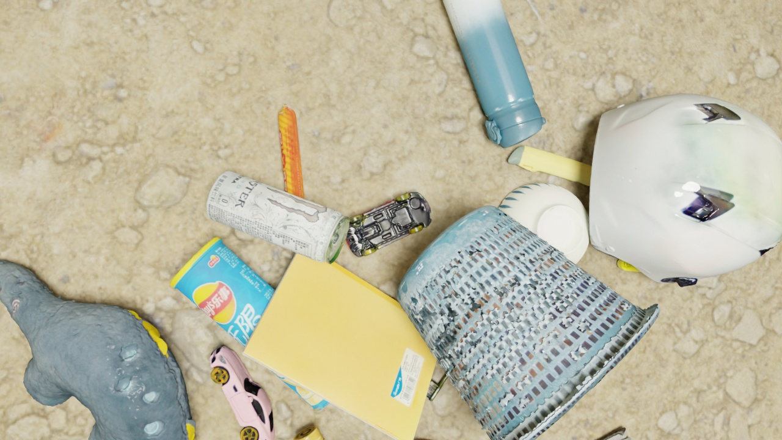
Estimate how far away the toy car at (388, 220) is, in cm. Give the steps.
Edge pixels: (346, 242), (429, 205)
Physical size across the view ~ 10.6 cm
Size in pixels = sqrt((429 - 346)**2 + (242 - 205)**2) = 91 px
Focal length ~ 560 px
Depth = focal length * physical size / size in pixels = 560 * 10.6 / 91 = 65.2 cm
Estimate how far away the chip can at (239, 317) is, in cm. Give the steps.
Edge pixels: (177, 272), (328, 403)
Physical size across the view ~ 21.9 cm
Size in pixels = sqrt((328 - 177)**2 + (403 - 272)**2) = 200 px
Depth = focal length * physical size / size in pixels = 560 * 21.9 / 200 = 61.3 cm
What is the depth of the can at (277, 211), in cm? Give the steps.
Edge pixels: (210, 190), (344, 241)
Physical size across the view ~ 15.6 cm
Size in pixels = sqrt((344 - 210)**2 + (241 - 190)**2) = 143 px
Depth = focal length * physical size / size in pixels = 560 * 15.6 / 143 = 61.1 cm
